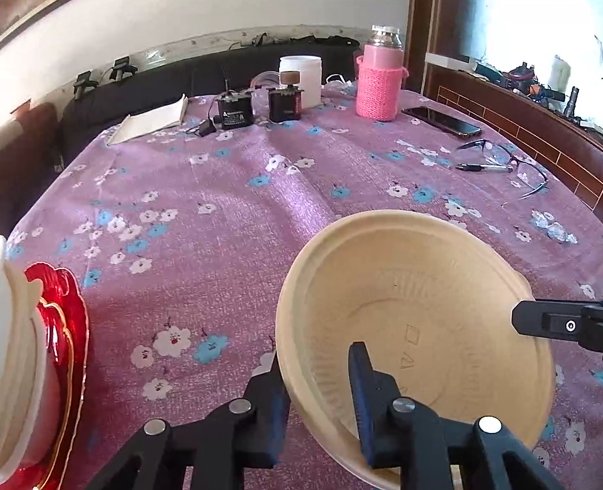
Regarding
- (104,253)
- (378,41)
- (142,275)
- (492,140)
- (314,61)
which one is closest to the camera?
(142,275)

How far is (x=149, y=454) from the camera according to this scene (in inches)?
1.97

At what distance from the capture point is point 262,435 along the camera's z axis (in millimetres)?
65

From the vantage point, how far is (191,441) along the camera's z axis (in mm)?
61

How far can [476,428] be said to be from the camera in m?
0.056

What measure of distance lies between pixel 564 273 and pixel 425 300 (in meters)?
0.199

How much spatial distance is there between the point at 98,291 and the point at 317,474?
0.714 ft

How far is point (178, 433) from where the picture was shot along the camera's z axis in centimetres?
6.4

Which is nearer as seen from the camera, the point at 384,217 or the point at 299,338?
the point at 299,338

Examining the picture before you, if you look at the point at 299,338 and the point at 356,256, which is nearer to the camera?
the point at 299,338

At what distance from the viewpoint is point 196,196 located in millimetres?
292

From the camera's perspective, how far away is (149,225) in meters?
0.260

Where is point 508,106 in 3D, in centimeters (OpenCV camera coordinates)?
(79.6, -58.1, 81.1)

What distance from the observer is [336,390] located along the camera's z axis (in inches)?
4.65

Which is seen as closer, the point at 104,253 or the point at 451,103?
the point at 104,253

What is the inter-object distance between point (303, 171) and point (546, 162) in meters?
0.987

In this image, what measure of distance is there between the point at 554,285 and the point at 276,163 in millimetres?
322

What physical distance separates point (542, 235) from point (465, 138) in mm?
266

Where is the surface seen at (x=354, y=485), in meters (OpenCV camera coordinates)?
(0.023, 0.112, 0.097)

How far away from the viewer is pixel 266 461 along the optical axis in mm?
59

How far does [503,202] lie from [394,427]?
1.114 ft

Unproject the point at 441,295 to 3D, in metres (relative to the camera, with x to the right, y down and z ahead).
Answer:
(0.086, 0.030, 0.158)

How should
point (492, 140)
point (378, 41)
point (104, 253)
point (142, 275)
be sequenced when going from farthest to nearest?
point (492, 140) > point (378, 41) > point (104, 253) > point (142, 275)
